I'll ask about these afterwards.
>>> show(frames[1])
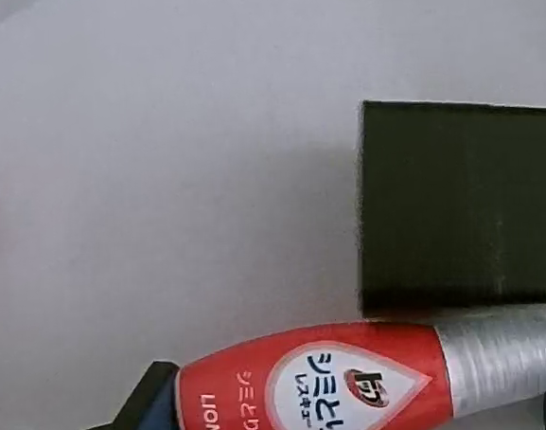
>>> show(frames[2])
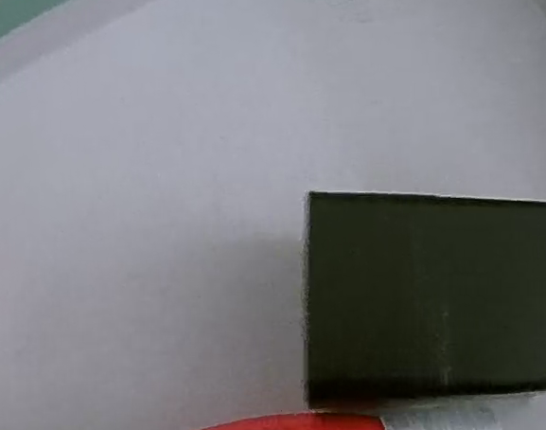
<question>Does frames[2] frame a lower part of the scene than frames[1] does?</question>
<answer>no</answer>
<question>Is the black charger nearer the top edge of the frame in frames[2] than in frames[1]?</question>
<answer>no</answer>
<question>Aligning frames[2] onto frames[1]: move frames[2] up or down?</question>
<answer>up</answer>
